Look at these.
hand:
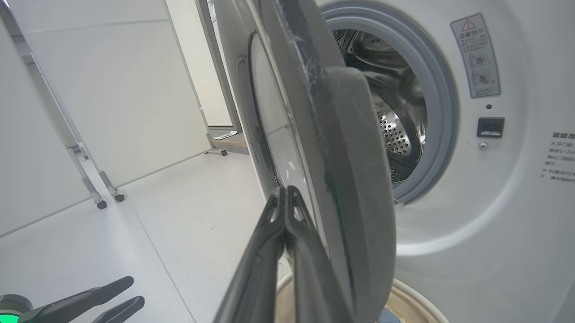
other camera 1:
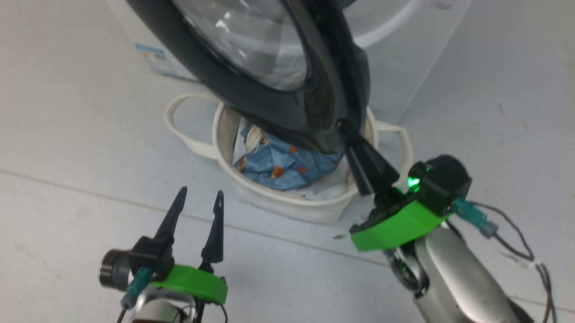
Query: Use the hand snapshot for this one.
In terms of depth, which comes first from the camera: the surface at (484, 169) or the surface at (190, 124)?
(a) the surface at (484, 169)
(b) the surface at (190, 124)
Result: a
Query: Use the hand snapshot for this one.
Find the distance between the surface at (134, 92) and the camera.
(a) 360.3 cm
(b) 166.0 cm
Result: b
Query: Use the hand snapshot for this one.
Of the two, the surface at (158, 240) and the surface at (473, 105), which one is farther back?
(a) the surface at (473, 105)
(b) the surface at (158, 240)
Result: b
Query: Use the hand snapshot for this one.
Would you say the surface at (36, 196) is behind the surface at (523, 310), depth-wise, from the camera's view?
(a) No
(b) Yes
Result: b
